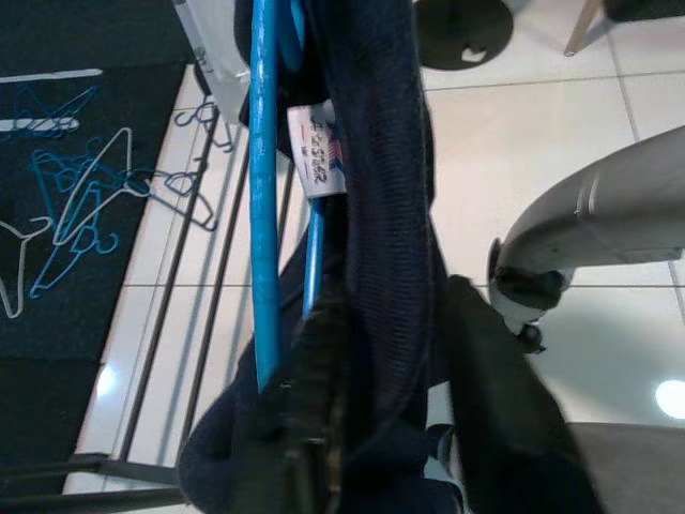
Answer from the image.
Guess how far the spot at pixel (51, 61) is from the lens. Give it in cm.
Close to 129.1 centimeters.
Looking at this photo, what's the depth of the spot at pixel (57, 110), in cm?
I'd say 119.7 centimeters.
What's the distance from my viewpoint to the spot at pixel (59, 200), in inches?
I'd estimate 42.0 inches.
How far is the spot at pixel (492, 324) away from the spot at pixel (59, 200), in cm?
Just about 124.0 centimeters.
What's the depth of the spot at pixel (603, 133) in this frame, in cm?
That's 97.9 centimeters.
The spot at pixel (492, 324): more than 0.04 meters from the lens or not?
Yep
